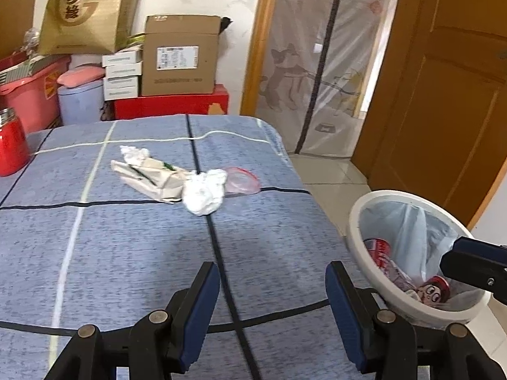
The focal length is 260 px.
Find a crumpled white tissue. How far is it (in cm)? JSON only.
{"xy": [205, 192], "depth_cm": 25.9}
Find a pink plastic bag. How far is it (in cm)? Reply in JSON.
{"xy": [241, 180], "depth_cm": 32.1}
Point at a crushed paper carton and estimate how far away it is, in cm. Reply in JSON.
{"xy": [148, 177], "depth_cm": 25.7}
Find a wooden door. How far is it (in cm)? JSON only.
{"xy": [464, 75], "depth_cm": 67.2}
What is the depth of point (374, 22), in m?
1.118
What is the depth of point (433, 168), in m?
0.877
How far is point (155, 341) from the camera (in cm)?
6.3
